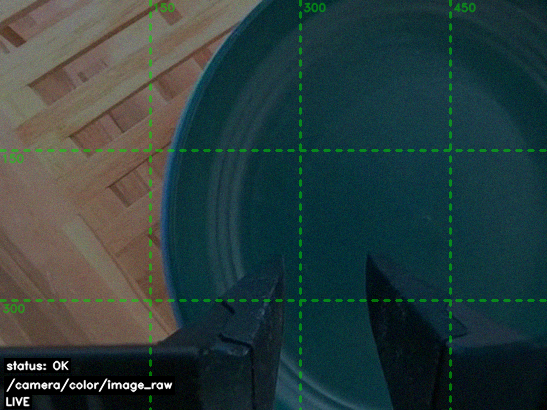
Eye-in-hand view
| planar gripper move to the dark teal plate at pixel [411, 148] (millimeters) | right 36; up 25 |
